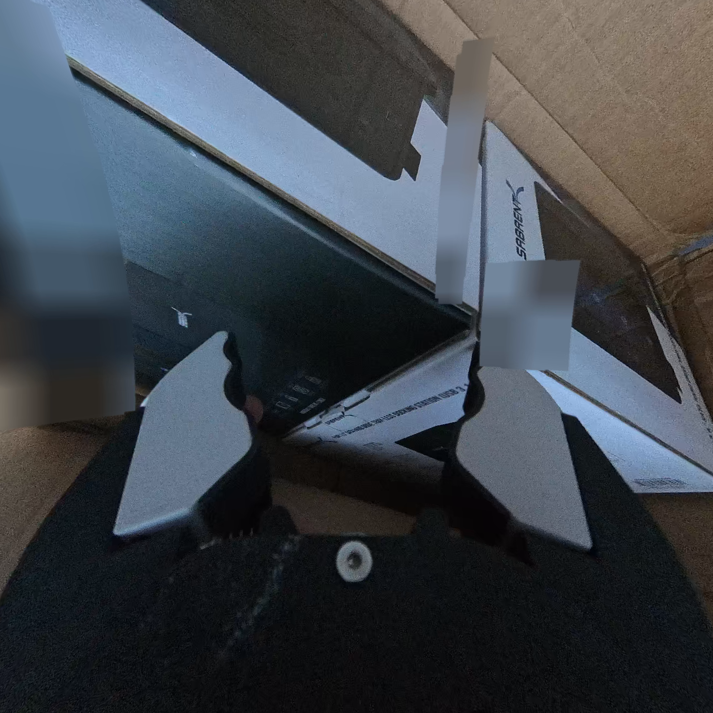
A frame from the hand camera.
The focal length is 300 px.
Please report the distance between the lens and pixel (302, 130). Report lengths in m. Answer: Roughly 0.120 metres.
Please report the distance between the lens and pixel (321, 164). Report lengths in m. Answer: Roughly 0.118 metres.
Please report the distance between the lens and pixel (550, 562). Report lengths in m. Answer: Roughly 0.053 metres.
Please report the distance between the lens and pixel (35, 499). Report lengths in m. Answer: Roughly 0.225 metres.
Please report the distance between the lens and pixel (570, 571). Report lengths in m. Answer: Roughly 0.052 metres.
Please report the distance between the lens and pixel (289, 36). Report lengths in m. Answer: Roughly 0.143 metres.
